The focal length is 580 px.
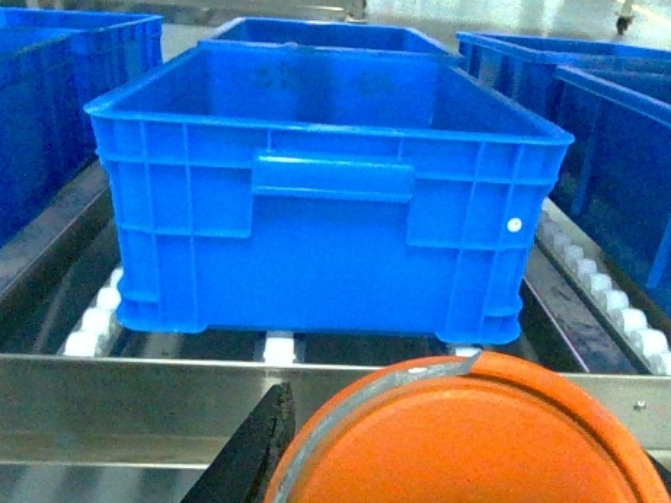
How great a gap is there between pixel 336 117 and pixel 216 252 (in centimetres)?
42.8

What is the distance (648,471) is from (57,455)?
0.44m

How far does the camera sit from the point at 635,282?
590 mm

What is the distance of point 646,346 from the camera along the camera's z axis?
0.49m

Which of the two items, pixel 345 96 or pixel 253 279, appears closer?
pixel 253 279

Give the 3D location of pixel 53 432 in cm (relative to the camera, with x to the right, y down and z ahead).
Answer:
(-19.6, 12.6, 39.4)

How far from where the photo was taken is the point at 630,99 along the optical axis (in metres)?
0.60

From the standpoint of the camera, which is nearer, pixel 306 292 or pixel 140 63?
pixel 306 292

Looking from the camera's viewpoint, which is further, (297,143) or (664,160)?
(664,160)

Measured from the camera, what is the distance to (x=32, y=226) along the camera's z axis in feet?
1.81

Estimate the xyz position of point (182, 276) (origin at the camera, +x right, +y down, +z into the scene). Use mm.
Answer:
(-108, 19, 413)

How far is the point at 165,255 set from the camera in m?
0.41

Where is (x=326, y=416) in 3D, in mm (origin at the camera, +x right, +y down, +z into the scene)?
(-1, 20, 68)

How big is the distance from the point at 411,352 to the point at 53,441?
0.28m

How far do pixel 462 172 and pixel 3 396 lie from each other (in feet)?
1.11

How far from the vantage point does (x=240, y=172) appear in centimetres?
38.1

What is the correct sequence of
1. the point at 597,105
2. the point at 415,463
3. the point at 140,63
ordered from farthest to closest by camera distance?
1. the point at 140,63
2. the point at 597,105
3. the point at 415,463

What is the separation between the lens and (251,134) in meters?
0.37

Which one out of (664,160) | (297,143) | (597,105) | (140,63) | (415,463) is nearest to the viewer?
(415,463)

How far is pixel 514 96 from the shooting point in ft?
2.97

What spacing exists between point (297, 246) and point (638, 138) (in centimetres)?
39.6

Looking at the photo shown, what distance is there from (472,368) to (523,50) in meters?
0.88

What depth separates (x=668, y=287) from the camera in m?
0.54
